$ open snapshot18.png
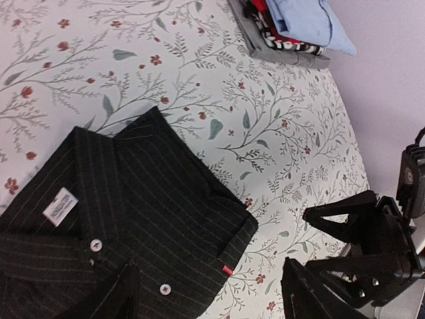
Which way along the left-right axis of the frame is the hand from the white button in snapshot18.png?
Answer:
Right.
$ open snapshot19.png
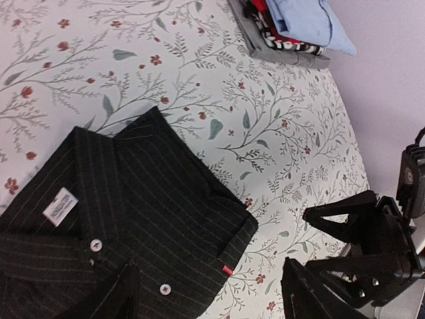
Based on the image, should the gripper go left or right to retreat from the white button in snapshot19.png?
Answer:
Right.
